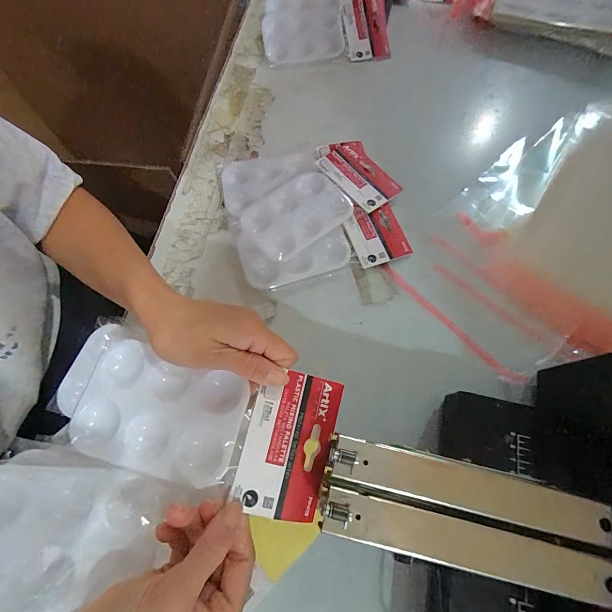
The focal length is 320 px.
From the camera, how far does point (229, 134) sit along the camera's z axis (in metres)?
0.451

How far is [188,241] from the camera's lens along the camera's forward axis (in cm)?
39.1

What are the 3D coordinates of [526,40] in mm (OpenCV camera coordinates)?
(339, -408, 491)

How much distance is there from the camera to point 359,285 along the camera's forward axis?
37.0cm

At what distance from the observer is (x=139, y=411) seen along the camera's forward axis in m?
0.236

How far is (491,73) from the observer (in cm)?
51.5

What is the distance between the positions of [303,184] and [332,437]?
12.01 inches

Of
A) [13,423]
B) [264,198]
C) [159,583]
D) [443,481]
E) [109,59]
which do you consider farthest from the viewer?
[109,59]

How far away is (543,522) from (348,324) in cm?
22.1

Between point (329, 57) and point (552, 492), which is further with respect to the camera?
point (329, 57)

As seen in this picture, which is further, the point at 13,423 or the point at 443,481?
the point at 13,423

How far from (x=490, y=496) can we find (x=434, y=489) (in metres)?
0.036

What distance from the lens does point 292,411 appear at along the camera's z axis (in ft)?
0.786

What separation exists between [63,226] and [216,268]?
0.485 ft

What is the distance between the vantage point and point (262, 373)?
0.234 meters

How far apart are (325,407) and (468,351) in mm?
189

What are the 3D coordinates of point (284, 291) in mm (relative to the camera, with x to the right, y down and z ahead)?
(-25, -16, 366)

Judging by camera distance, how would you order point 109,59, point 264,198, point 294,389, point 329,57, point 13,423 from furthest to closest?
point 109,59
point 329,57
point 264,198
point 13,423
point 294,389

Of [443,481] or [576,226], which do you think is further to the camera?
[576,226]

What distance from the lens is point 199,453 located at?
22.6 cm

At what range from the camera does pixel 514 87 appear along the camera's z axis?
52.1 centimetres

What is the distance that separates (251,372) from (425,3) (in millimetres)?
693

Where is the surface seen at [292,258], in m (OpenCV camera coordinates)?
(-0.015, -0.053, 0.361)
